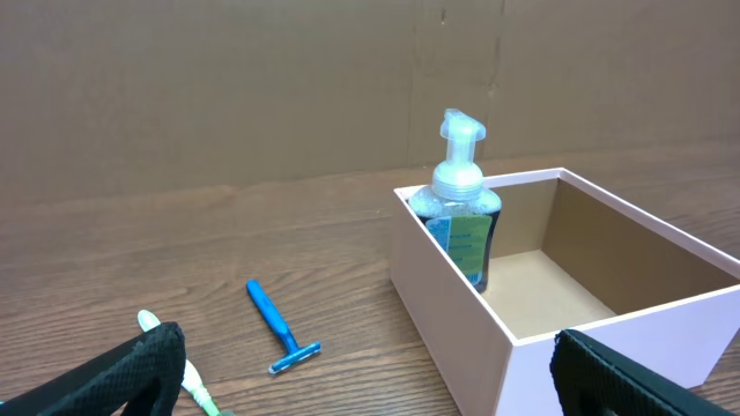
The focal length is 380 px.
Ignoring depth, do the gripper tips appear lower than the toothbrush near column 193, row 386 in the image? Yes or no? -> No
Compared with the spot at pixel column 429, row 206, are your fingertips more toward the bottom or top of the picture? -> Bottom
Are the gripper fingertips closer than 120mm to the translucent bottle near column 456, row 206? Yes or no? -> No
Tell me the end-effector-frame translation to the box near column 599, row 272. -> Right 222mm / down 142mm / forward 228mm
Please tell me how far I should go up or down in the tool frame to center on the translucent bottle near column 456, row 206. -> Down 62mm
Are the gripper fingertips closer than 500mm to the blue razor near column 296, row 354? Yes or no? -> Yes
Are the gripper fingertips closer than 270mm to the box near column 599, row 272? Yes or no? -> No
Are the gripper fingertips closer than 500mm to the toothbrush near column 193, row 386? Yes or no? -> Yes
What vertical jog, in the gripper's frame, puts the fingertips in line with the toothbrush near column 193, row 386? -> Down 160mm
